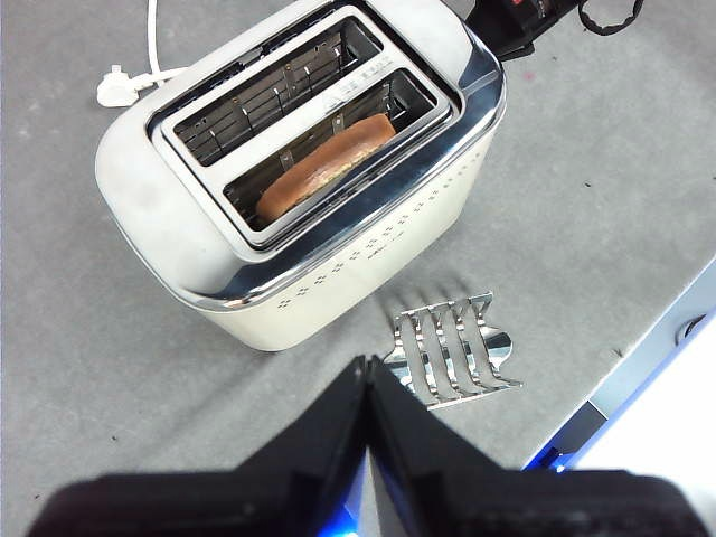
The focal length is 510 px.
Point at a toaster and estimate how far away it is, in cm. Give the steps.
Position in the image: (336, 257)
Edges: (152, 272), (474, 35)
Apparent size = √((474 - 152)² + (272 - 35)²) = 400 px
Physical size ≈ 24.5 cm
Distance from the camera = focal length · physical size / apparent size = 510 · 24.5 / 400 = 31.2 cm
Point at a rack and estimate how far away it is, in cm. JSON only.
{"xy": [453, 346], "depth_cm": 44.6}
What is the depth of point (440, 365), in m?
0.44
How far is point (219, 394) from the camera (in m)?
0.44
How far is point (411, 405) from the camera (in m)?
0.10
